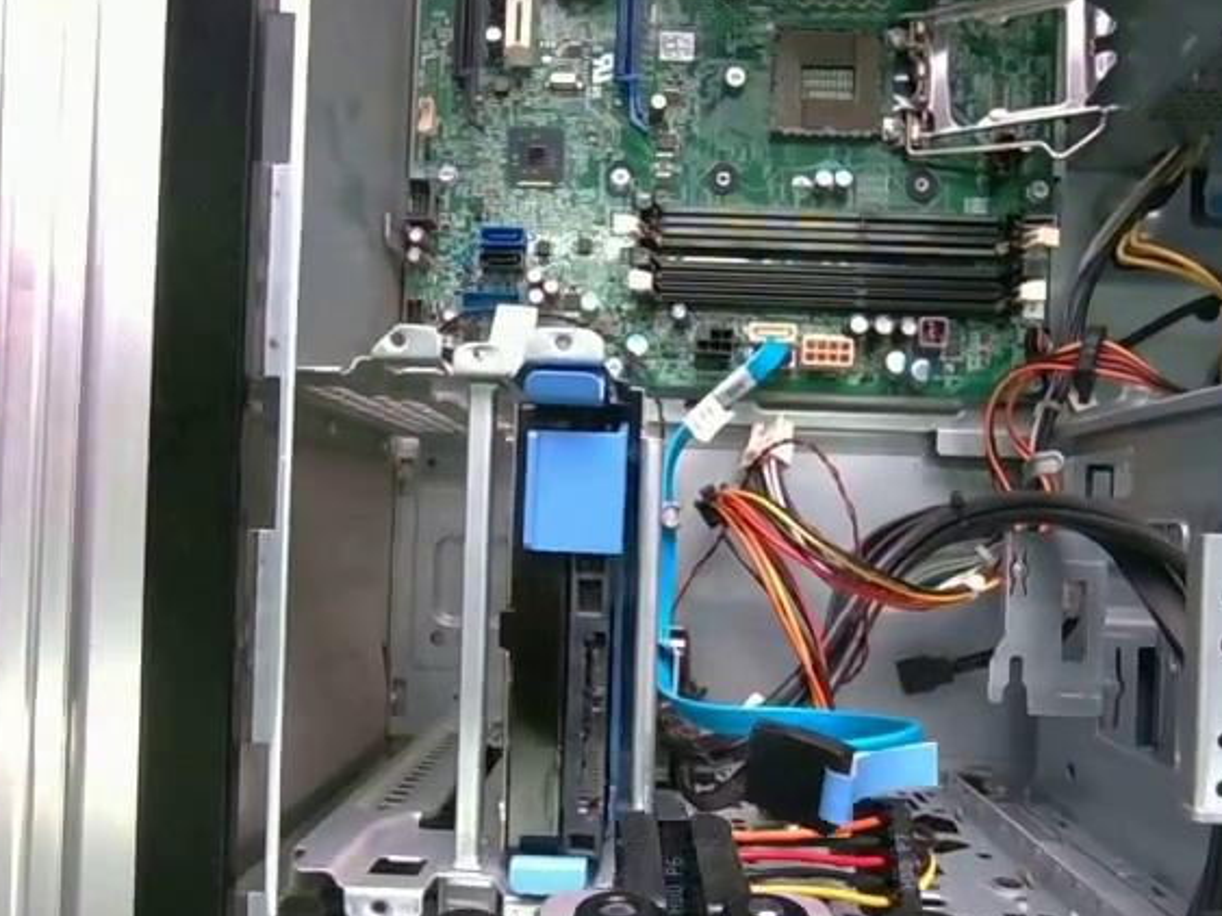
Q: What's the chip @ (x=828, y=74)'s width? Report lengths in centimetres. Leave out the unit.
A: 4.1
